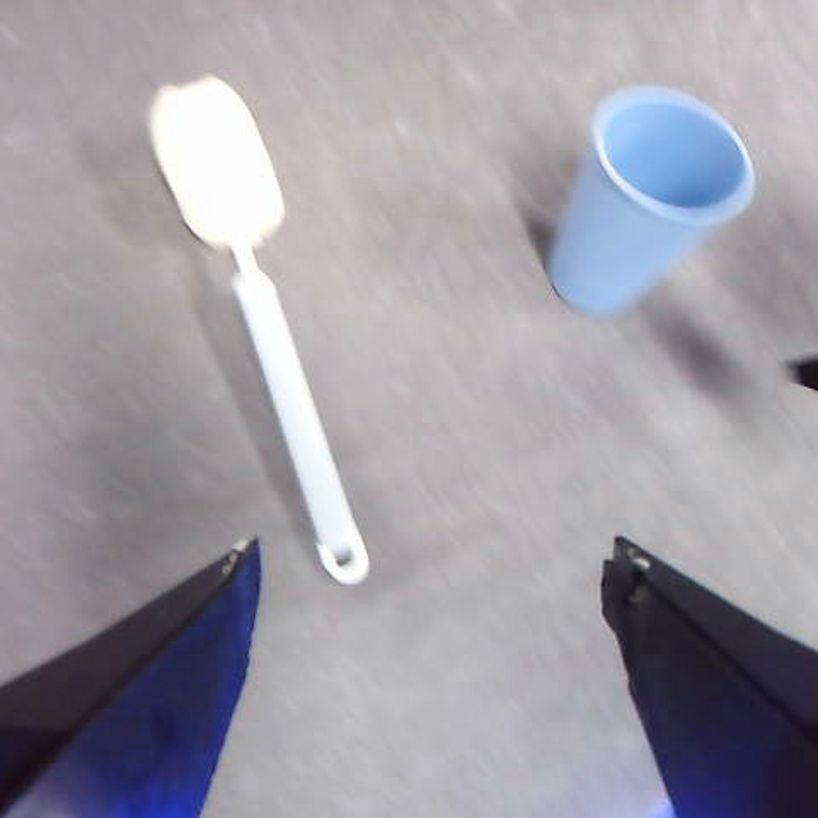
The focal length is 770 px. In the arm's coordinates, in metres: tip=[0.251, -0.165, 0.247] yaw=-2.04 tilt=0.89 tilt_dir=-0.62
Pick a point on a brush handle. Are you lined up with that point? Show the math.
Brush handle: at (341, 546)
Spot straight below the gripper: (334, 741)
Gap right in the image ≈ -0.003 m
Gap up in the image ≈ 0.083 m
Image right, in the arm's axes = (cos(yaw), sin(yaw)) = (cos(-2.04), sin(-2.04)) = (-0.452, -0.892)
Image up, in the arm's axes = (-sin(yaw), cos(yaw)) = (0.892, -0.452)
Move = gap right × image right + gap up × image up = -0.003 × (-0.452, -0.892) + 0.083 × (0.892, -0.452) = (0.075, -0.035) m
Target = tip + move = (0.251, -0.165) + (0.075, -0.035) = (0.326, -0.200) m
Distance to move = √(0.075² + (-0.035)²) = 0.083 m
Lined up (within 0.02 m)? 0.083 ≥ 0.02, so no
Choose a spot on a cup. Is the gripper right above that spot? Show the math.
Cup: at (667, 174)
Spot straight below the gripper: (334, 741)
Gap right in the image ≈ 0.163 m
Gap up in the image ≈ 0.289 m
Image right, in the arm's axes = (cos(yaw), sin(yaw)) = (cos(-2.04), sin(-2.04)) = (-0.452, -0.892)
Image up, in the arm's axes = (-sin(yaw), cos(yaw)) = (0.892, -0.452)
Move = gap right × image right + gap up × image up = 0.163 × (-0.452, -0.892) + 0.289 × (0.892, -0.452) = (0.184, -0.276) m
Target = tip + move = (0.251, -0.165) + (0.184, -0.276) = (0.435, -0.441) m
Distance to move = √(0.184² + (-0.276)²) = 0.332 m
Lined up (within 0.02 m)? 0.332 ≥ 0.02, so no
